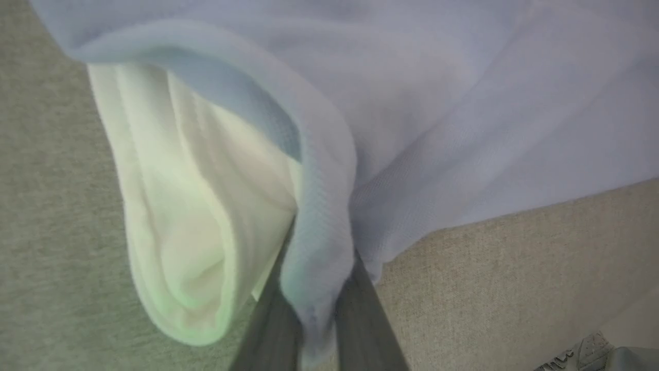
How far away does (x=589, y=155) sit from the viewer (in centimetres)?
15.2

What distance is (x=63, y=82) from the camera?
0.09 m

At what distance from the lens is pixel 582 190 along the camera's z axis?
0.512 feet

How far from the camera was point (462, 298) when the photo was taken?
13.6cm

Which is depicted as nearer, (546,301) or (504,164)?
(504,164)

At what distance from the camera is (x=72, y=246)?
87 mm

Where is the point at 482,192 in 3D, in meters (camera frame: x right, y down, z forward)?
(0.080, 0.007, 0.130)

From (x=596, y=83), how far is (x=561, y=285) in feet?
0.42

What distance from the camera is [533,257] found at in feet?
0.49

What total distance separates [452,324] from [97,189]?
174 millimetres

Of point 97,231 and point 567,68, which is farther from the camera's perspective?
point 567,68

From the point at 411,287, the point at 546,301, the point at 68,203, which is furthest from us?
the point at 546,301

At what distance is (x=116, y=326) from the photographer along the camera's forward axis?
91 millimetres

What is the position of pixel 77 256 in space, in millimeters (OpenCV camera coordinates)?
(-89, 27, 87)

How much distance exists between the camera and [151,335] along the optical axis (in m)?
0.09

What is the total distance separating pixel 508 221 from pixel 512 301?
0.05 meters

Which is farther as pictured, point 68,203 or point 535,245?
point 535,245

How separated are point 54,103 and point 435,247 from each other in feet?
0.55

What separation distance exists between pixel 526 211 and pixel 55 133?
0.22 metres

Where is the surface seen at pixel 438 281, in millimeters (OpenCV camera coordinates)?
(57, 53, 131)

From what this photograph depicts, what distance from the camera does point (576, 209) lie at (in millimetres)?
159

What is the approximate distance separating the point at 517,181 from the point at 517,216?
0.069 feet

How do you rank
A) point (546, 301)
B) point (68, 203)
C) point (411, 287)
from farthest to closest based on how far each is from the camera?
point (546, 301)
point (411, 287)
point (68, 203)
